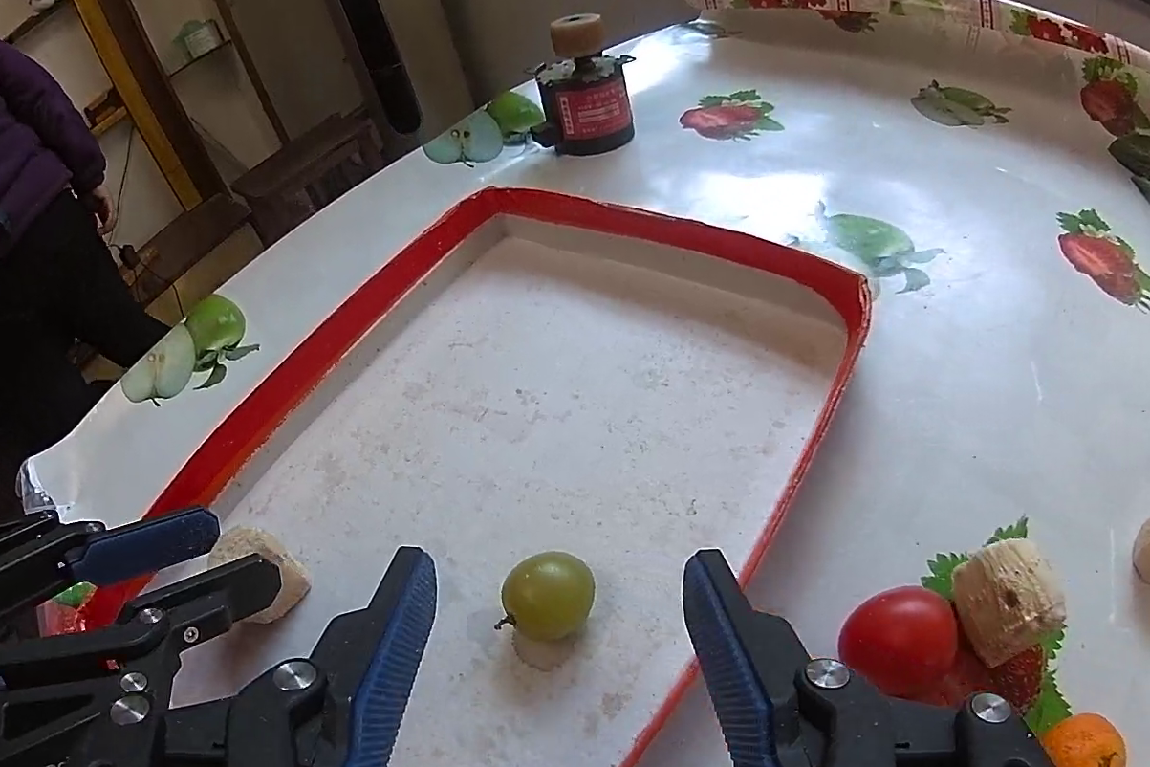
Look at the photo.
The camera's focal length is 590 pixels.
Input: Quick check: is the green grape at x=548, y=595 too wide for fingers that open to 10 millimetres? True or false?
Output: true
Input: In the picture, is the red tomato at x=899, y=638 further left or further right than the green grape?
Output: right
